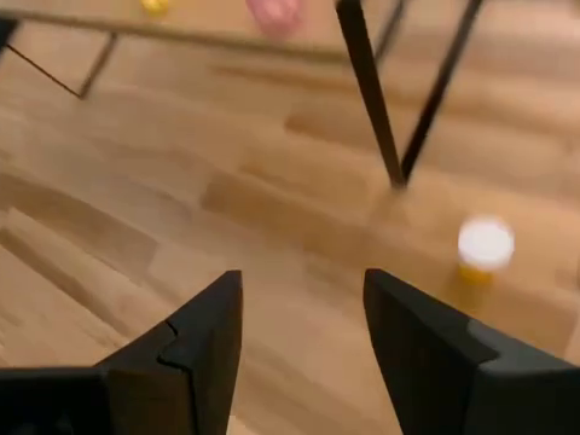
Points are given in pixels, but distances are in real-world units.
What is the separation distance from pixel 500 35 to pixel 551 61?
43mm

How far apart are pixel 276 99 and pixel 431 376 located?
328 mm

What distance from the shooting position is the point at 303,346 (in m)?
0.286

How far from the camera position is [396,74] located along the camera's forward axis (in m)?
0.333

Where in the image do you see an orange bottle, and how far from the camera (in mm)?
(482, 247), 207 mm

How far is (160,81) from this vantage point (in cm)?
42.8

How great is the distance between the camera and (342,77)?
34.9cm

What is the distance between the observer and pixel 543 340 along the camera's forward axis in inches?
9.52

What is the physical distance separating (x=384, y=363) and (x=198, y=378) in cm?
4.8

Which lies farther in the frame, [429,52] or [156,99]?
[156,99]

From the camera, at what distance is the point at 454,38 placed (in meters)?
0.326

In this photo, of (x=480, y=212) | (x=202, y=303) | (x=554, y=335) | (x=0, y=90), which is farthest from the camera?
(x=0, y=90)

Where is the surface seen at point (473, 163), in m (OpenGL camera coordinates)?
(0.133, 0.039, -0.289)

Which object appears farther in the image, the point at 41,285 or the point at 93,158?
the point at 93,158

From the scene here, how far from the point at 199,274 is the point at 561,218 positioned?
268 mm

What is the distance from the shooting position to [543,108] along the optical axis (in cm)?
28.5

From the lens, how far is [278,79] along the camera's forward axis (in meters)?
0.373

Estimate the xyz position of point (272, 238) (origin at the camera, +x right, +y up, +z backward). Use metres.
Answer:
(-0.015, -0.017, -0.321)
